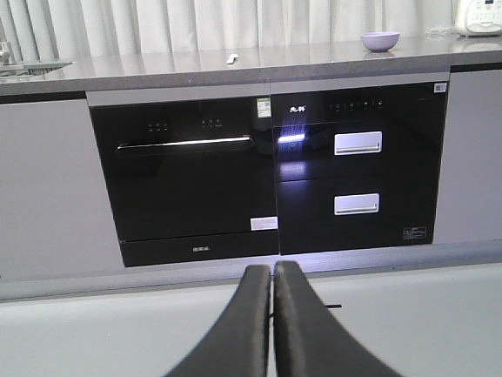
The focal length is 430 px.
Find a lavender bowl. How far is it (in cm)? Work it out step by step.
Position in the image: (379, 41)
Endpoints: (363, 43), (398, 41)
Apparent size = √((398 - 363)² + (43 - 41)²) = 35 px
Physical size ≈ 11.5 cm
Distance from the camera = focal length · physical size / apparent size = 430 · 11.5 / 35 = 141.3 cm
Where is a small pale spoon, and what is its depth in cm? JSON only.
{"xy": [231, 58], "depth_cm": 151.2}
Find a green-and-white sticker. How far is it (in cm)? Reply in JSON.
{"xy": [262, 104], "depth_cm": 140.6}
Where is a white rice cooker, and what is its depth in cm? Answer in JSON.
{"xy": [483, 12], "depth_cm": 166.9}
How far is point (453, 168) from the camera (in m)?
1.534
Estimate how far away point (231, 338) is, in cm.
7.9
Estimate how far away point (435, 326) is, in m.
1.387
